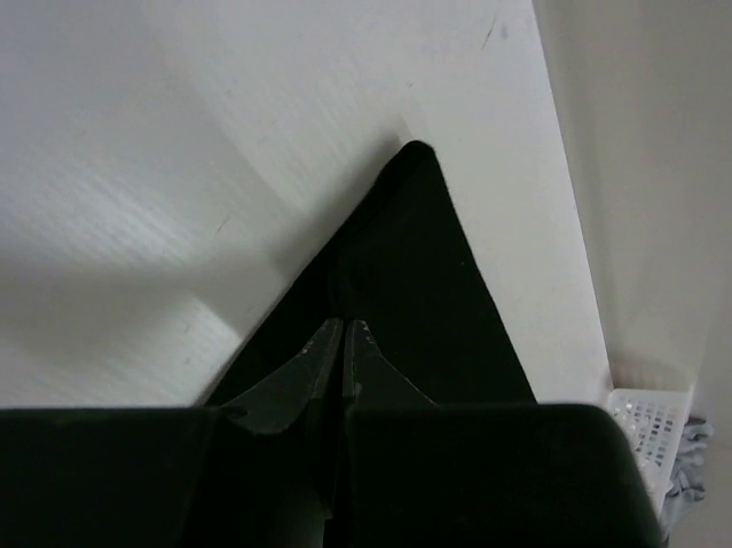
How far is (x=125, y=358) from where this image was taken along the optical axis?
0.472 feet

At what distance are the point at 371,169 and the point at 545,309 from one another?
288mm

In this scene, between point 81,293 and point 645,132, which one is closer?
point 81,293

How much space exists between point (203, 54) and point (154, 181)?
4.6cm

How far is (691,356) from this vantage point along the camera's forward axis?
61.3 cm

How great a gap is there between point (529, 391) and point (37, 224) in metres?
0.41

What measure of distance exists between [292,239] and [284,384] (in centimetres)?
10.7

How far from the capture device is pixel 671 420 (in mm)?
647

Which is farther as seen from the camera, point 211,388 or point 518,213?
point 518,213

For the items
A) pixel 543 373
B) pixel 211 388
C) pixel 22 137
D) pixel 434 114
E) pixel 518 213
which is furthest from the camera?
pixel 543 373

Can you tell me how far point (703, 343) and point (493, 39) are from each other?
522mm

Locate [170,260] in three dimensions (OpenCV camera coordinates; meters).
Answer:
(-0.066, -0.005, 0.150)

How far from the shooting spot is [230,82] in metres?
0.16

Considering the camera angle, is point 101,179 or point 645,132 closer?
point 101,179

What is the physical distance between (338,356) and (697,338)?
63.6 cm

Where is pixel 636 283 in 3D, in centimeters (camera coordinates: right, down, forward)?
(33.0, 1.1, 54.7)

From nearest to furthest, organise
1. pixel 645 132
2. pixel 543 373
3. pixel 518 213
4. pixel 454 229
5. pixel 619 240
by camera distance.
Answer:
pixel 454 229 → pixel 518 213 → pixel 645 132 → pixel 543 373 → pixel 619 240

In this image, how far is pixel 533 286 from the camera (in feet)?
1.30

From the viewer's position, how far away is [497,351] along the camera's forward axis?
35.2 centimetres

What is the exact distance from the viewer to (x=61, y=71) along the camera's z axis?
11.9 centimetres

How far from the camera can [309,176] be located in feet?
0.62

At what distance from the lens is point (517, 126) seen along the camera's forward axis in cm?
32.3

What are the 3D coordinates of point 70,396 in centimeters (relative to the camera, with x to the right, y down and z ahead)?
(-9.0, 3.8, 13.3)
